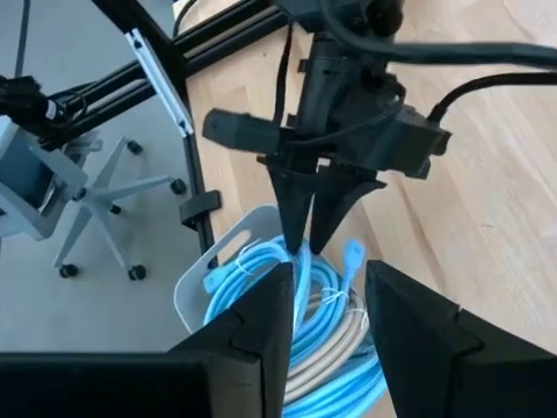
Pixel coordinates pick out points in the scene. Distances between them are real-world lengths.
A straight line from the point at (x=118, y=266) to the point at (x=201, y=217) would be 124.1 cm long.
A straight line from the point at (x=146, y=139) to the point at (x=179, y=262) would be 66.2 cm long.
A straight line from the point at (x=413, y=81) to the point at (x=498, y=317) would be 27.4 cm long.
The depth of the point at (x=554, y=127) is 36.0 cm.
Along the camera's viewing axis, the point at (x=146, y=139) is 178.2 cm out.
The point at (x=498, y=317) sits 32.4 cm from the camera.
